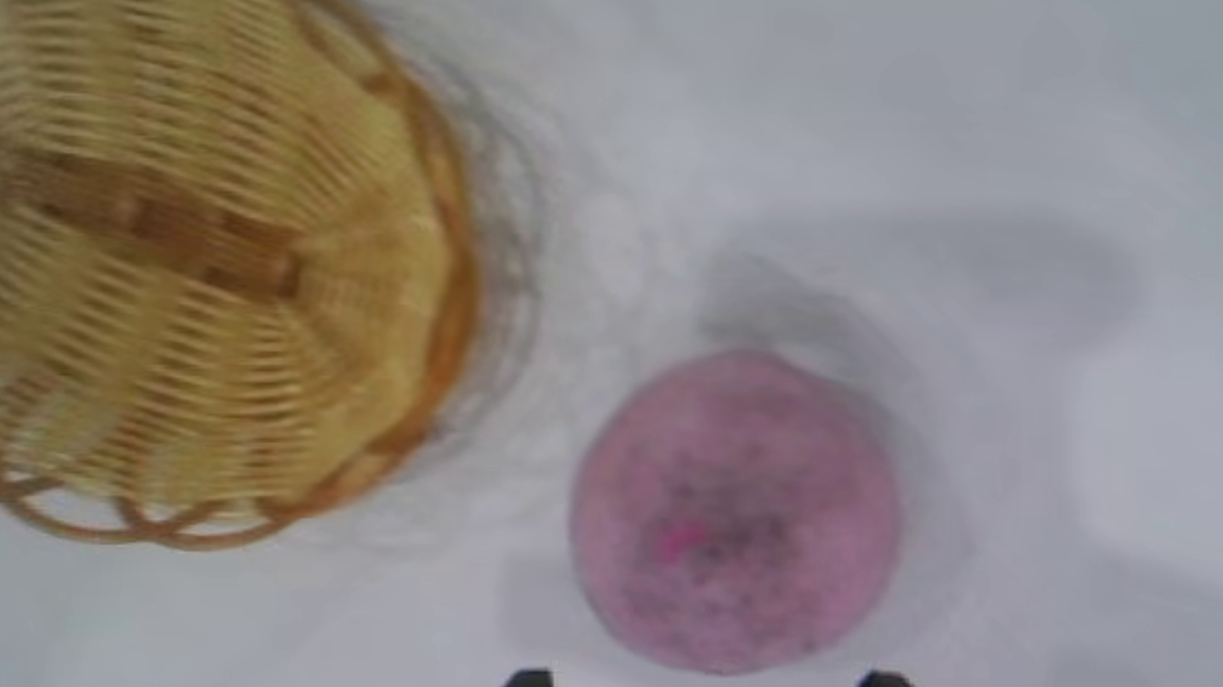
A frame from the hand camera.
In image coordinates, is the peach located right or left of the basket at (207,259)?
right
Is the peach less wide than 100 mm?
Yes
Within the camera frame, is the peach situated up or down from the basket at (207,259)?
down
